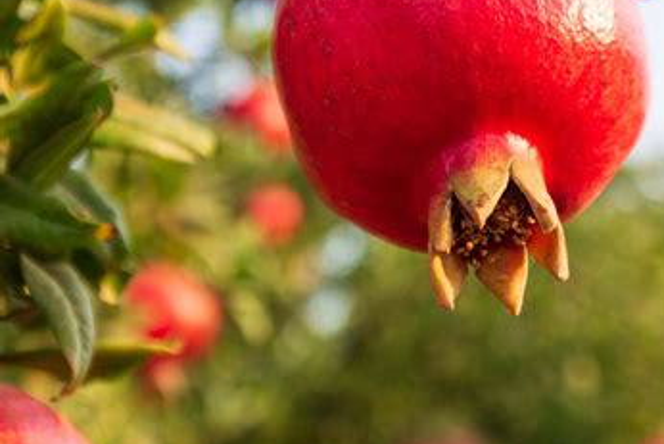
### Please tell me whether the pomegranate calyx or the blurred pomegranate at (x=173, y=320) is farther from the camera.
The blurred pomegranate

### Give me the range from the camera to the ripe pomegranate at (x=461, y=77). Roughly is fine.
20 in

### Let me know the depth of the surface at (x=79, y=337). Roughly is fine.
23 in

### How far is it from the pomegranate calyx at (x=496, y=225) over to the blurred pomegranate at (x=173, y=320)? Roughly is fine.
39 in

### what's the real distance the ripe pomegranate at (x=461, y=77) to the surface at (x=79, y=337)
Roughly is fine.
5 in

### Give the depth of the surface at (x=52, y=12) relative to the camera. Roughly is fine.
25 in

